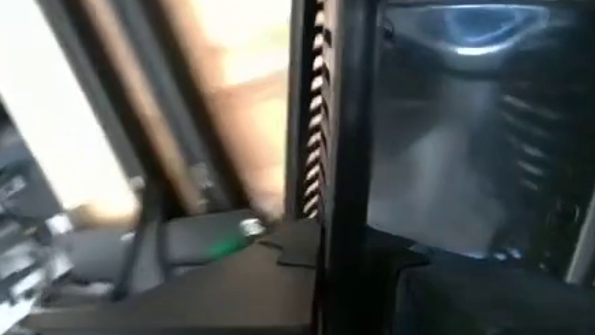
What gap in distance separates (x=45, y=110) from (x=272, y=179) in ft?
0.727

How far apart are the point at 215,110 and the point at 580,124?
0.571 feet

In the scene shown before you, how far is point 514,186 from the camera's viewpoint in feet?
0.634

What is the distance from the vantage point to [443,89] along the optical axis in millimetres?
189

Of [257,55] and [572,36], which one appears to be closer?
[572,36]

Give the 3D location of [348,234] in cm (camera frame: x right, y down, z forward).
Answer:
(0.8, 1.1, 7.2)

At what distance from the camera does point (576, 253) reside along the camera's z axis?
0.192m

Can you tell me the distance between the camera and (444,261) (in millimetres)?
68

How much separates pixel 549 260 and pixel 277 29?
0.525 feet

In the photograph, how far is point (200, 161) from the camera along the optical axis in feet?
0.840

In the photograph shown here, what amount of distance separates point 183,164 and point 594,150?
20.7 centimetres

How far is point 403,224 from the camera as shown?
21.8 centimetres

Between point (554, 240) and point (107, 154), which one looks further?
point (107, 154)

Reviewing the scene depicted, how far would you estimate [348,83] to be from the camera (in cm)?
6.6

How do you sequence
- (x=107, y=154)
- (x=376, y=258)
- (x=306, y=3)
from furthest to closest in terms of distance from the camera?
(x=107, y=154)
(x=306, y=3)
(x=376, y=258)

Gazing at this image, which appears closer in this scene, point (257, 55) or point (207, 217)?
point (257, 55)

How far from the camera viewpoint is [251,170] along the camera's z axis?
10.08 inches

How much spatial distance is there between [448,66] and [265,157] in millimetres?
108

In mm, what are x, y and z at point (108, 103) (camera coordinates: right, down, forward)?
(-121, -41, 277)

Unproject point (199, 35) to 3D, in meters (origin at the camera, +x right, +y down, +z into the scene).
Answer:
(-0.053, -0.071, 0.236)

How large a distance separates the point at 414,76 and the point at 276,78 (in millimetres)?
69

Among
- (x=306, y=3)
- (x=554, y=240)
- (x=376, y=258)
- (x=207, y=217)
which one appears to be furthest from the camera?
(x=207, y=217)

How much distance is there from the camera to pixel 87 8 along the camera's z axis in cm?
26.6
